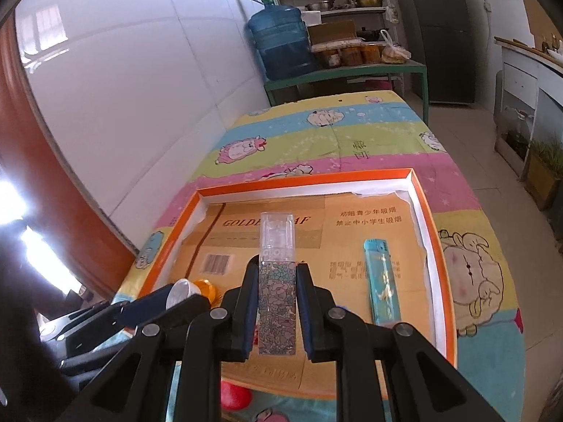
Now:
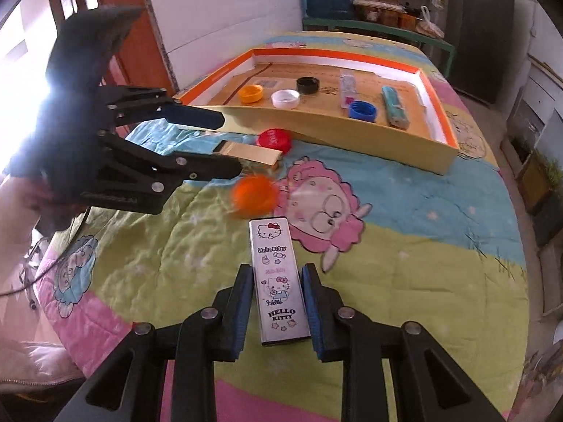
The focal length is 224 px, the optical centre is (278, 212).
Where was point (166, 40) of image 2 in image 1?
[102, 203]
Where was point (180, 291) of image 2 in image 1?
out of view
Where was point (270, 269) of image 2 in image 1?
out of view
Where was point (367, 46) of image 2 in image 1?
[336, 119]
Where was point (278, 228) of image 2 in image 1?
out of view
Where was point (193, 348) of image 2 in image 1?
on the gripper
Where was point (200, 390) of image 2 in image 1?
on the gripper
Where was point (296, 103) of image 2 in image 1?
hidden
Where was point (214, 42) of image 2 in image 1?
[161, 172]
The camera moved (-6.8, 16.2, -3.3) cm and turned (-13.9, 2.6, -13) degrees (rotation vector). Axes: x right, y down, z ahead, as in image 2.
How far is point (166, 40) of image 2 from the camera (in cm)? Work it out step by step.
Same point in image 1: (102, 203)
Lens distortion: too large to triangulate
Depth by eye: about 26.6 cm
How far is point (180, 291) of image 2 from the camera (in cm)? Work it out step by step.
Same point in image 1: out of view, so can't triangulate
Depth by eye: about 13.1 cm
